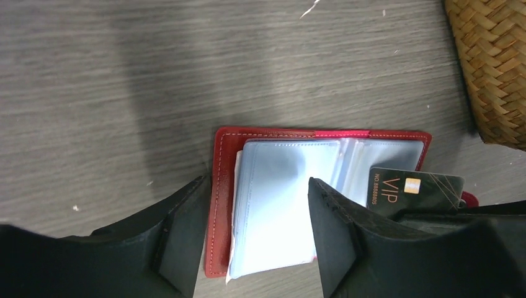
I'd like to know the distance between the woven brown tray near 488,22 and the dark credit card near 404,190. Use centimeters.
10.8 cm
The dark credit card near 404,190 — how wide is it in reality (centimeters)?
I'd say 2.8 cm.
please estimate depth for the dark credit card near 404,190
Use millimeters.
Looks like 185 mm.
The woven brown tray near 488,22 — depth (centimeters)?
Roughly 14.0 cm from the viewpoint.
